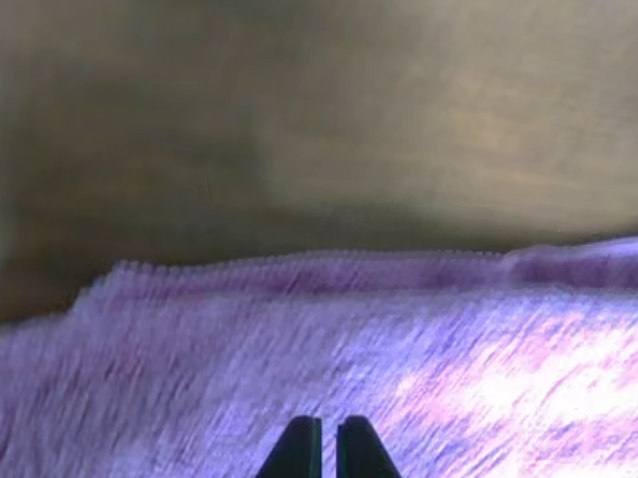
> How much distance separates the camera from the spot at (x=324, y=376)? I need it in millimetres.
136mm.
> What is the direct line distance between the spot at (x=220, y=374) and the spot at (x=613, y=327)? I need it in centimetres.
11.3cm.
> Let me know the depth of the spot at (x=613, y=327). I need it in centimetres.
16.7cm.
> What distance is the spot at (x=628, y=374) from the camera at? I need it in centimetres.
17.2cm.
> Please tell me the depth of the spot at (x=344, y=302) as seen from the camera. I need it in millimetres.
141mm.
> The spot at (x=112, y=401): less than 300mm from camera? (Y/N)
Y.
